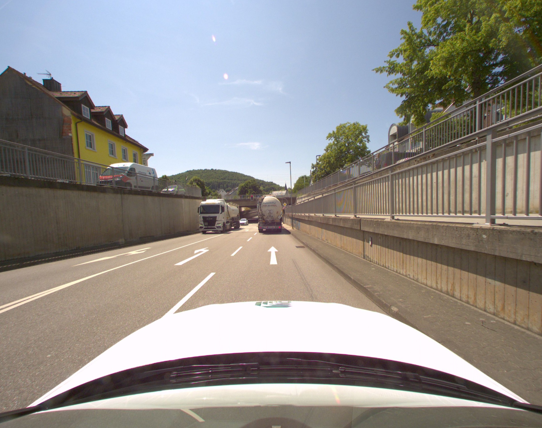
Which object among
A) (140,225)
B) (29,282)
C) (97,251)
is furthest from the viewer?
(140,225)

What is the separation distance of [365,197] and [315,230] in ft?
26.8

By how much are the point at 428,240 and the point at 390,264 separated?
1666 millimetres

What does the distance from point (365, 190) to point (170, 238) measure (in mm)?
16772

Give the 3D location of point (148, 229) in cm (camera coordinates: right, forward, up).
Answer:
(-964, 1746, -119)

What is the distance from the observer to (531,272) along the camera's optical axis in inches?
97.3

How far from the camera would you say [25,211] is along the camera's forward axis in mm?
8752

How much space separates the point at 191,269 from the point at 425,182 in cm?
637

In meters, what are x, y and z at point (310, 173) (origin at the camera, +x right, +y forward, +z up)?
(7.83, 43.79, 7.89)

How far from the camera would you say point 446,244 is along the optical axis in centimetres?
351

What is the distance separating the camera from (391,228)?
5.14m

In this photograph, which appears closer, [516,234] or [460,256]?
[516,234]

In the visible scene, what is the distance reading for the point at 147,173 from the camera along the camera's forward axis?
18957 mm

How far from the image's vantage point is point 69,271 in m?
6.80

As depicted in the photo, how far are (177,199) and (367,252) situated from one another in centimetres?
2084

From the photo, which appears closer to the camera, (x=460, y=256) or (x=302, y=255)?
(x=460, y=256)

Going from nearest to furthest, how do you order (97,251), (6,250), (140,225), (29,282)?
(29,282) → (6,250) → (97,251) → (140,225)

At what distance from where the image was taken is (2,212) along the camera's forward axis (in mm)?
7982

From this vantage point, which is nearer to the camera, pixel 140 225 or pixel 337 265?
pixel 337 265

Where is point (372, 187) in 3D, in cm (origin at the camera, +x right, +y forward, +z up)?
(293, 644, 76)

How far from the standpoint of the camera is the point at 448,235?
3.49 m

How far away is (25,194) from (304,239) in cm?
1308

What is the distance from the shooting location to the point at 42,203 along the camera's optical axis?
9.40 meters
